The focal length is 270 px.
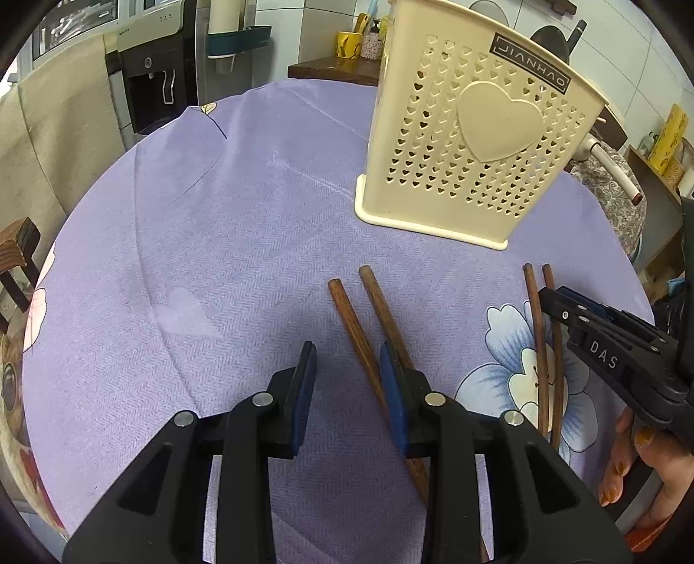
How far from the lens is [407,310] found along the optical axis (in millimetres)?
150

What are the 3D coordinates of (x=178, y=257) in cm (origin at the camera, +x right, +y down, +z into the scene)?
(-10.8, -1.5, 14.7)

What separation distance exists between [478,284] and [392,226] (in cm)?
7.3

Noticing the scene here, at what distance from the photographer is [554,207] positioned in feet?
0.84

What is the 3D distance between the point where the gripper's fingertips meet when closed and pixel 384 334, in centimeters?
2.3

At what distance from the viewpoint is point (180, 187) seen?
7.24 inches

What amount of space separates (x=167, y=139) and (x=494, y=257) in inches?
14.30

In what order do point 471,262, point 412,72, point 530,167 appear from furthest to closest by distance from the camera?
point 471,262
point 530,167
point 412,72

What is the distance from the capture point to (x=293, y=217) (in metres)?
0.18

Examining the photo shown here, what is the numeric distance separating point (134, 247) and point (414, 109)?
201 millimetres

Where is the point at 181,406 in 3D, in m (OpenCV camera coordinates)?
(-0.080, 0.061, 0.100)

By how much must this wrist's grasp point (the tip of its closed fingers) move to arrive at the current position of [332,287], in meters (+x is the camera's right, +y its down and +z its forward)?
(-0.008, -0.031, 0.020)

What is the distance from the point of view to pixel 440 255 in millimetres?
179

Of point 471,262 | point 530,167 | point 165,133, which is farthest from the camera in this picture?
point 165,133

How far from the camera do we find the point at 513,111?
4.00 inches

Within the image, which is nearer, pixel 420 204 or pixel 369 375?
pixel 369 375

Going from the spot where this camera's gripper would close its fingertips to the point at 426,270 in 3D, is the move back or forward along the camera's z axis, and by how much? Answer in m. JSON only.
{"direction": "forward", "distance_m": 0.039}

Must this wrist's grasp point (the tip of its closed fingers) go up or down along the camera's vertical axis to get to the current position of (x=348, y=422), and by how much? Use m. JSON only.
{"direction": "down", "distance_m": 0.031}

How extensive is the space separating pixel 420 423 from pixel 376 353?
65 millimetres

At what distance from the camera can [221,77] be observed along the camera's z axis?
0.50 m

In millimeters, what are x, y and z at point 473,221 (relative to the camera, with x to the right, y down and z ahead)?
(93, -44, 178)

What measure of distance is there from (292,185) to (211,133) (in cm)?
14.7

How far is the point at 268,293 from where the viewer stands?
0.471 ft

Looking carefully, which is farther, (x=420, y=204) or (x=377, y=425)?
(x=420, y=204)

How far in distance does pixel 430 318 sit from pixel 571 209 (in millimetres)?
317

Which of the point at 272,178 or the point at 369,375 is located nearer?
the point at 369,375

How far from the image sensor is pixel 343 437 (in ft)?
0.35
